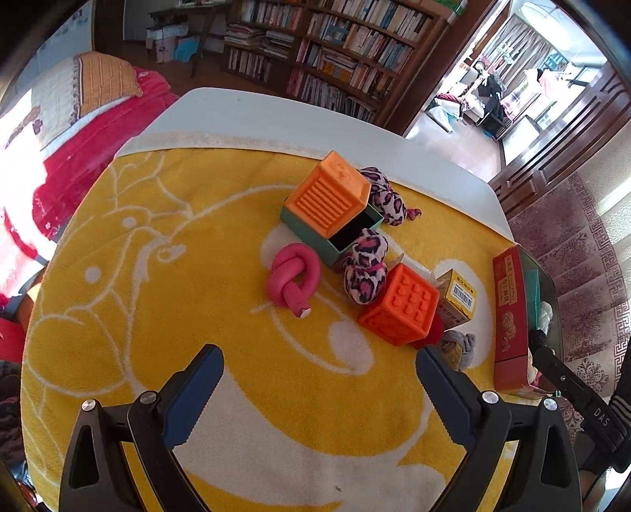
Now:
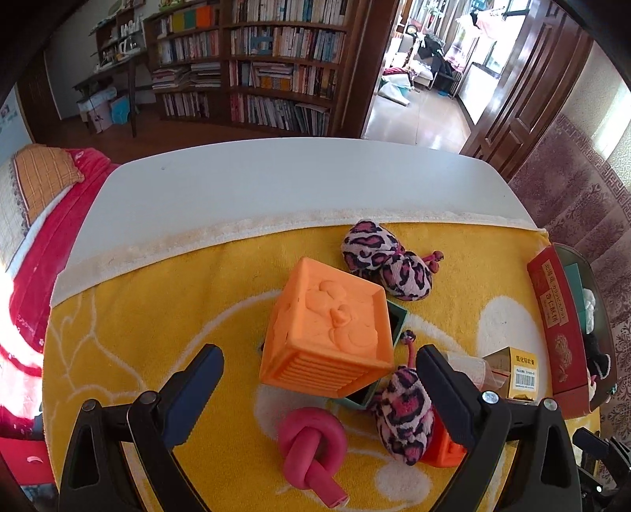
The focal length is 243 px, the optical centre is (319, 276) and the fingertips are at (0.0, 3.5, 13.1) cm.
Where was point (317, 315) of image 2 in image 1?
[333, 169]
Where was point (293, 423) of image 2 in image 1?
[287, 252]
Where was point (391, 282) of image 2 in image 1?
[377, 202]
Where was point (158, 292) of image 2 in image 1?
[220, 164]
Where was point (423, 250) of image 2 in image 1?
[408, 204]
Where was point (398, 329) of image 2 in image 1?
[373, 226]
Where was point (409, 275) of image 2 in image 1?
[390, 200]
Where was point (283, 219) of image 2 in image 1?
[319, 153]
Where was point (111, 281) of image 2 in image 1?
[183, 149]
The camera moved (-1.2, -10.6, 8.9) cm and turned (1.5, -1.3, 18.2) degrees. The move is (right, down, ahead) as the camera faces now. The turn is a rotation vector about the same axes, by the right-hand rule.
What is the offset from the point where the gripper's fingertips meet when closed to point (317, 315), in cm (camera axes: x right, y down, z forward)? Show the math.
Same point in image 1: (333, 169)
Lens distortion: too large to triangulate
Depth by eye: about 10.7 cm
Right of the camera = (x - centre x) * depth / focal length = (317 - 319) * 10.7 / 243 = -0.1 cm
Down from the camera = (y - centre y) * depth / focal length = (315 - 276) * 10.7 / 243 = 1.7 cm
From the fingertips = (right, down, depth) - fingertips = (-0.1, 1.7, 10.7) - (0.0, 3.5, 13.1) = (-0.1, -1.8, -2.4) cm
Would the fingertips close on that exact spot? no
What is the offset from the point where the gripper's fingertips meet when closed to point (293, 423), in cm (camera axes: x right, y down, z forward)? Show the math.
Same point in image 1: (287, 252)
Lens distortion: too large to triangulate
Depth by eye: about 13.6 cm
Right of the camera: about -1.7 cm
Down from the camera: about 9.5 cm
From the fingertips = (right, down, depth) - fingertips = (-1.7, 9.5, 13.6) - (0.0, 3.5, 13.1) = (-1.7, 6.0, 0.5) cm
Would the fingertips close on that exact spot? no
